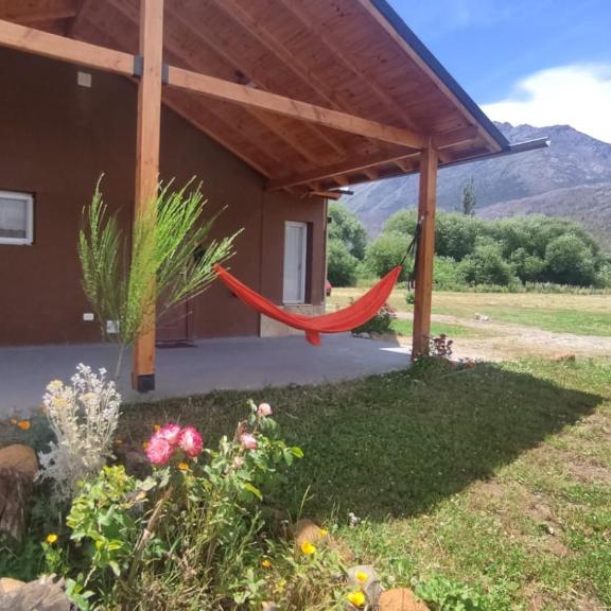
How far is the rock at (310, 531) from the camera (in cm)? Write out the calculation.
Opposite edges: (293, 534), (327, 534)
Actual size ≈ 13.0 cm
Size in pixels = 327 - 293 = 34 px
Focal length ≈ 530 px
Depth = focal length × actual size / size in pixels = 530 × 13.0 / 34 = 202.6 cm
